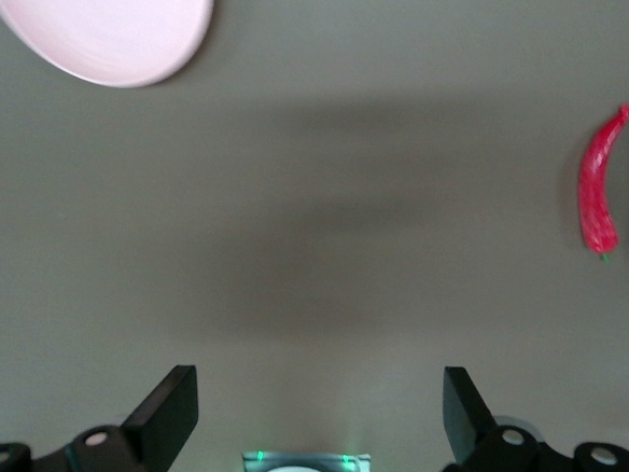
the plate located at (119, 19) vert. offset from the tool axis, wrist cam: 22.8 cm up
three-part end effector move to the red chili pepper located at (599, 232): 28.3 cm right, then 2.2 cm up, then 29.0 cm forward
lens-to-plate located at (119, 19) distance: 39.0 cm
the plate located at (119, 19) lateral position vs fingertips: 20.6 cm left
